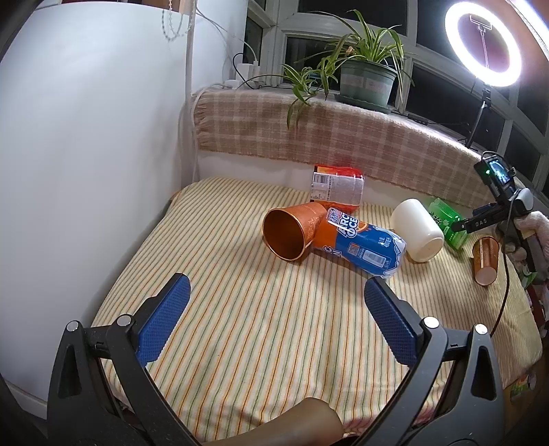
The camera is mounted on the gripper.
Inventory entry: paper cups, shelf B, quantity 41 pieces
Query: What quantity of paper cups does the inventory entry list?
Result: The entry lists 41 pieces.
Query: I want to know how far the blue-and-orange labelled bottle seen at <364, 244> is from the camera. (Unit: cm) Answer in a sentence.
Result: Looking through the camera, the blue-and-orange labelled bottle seen at <364, 244> is about 25.4cm away.
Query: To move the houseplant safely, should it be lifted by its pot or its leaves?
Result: Pot
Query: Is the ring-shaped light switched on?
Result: Yes, the ring light is glowing bright white.
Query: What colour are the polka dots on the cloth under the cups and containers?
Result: That cloth has stripes, not polka dots.
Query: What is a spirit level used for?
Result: Checking whether a surface is level
